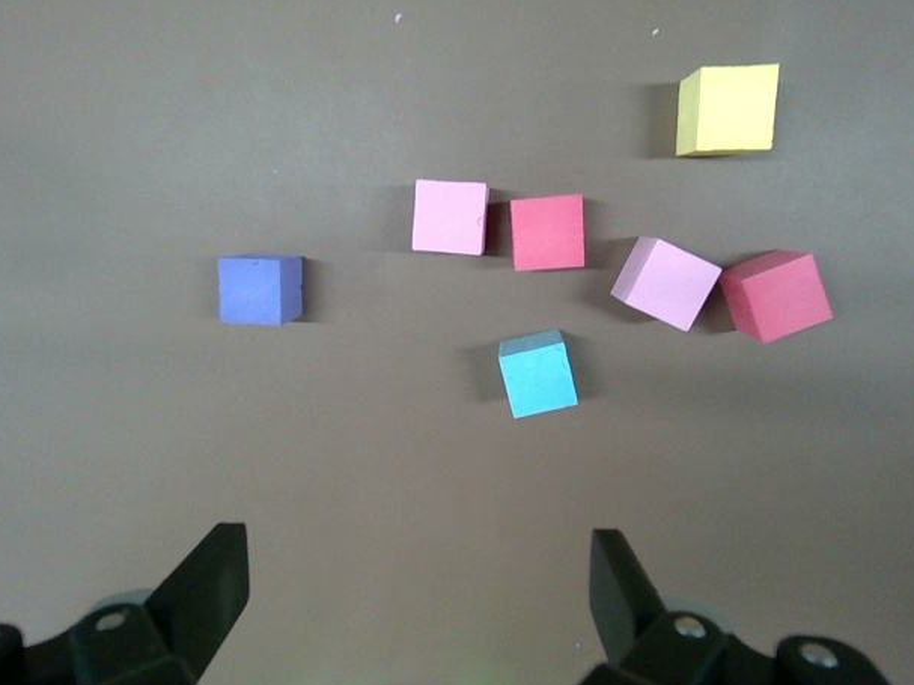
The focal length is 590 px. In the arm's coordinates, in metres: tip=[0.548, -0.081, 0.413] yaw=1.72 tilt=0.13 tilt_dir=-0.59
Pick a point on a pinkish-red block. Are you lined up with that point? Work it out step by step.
Pinkish-red block: at (547, 223)
Spot straight below the gripper: (482, 325)
Gap right in the picture ≈ 0.058 m
Gap up in the picture ≈ 0.096 m
Picture right, in the arm's axes = (cos(yaw), sin(yaw)) = (cos(1.72), sin(1.72)) = (-0.149, 0.989)
Picture up, in the arm's axes = (-sin(yaw), cos(yaw)) = (-0.989, -0.149)
Move = gap right · picture right + gap up · picture up = 0.058 · (-0.149, 0.989) + 0.096 · (-0.989, -0.149) = (-0.104, 0.043) m
New position = tip + move = (0.548, -0.081) + (-0.104, 0.043) = (0.444, -0.038) m
Distance to move = √((-0.104)² + 0.043²) = 0.113 m
Lined up (within 0.02 m)? 0.113 ≥ 0.02, so no
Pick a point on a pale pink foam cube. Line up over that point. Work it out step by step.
Pale pink foam cube: at (449, 208)
Spot straight below the gripper: (482, 325)
Gap right in the picture ≈ -0.025 m
Gap up in the picture ≈ 0.110 m
Picture right, in the arm's axes = (cos(yaw), sin(yaw)) = (cos(1.72), sin(1.72)) = (-0.149, 0.989)
Picture up, in the arm's axes = (-sin(yaw), cos(yaw)) = (-0.989, -0.149)
Move = gap right · picture right + gap up · picture up = -0.025 · (-0.149, 0.989) + 0.110 · (-0.989, -0.149) = (-0.105, -0.041) m
New position = tip + move = (0.548, -0.081) + (-0.105, -0.041) = (0.443, -0.122) m
Distance to move = √((-0.105)² + (-0.041)²) = 0.113 m
Lined up before moving (within 0.02 m)? 0.113 ≥ 0.02, so no
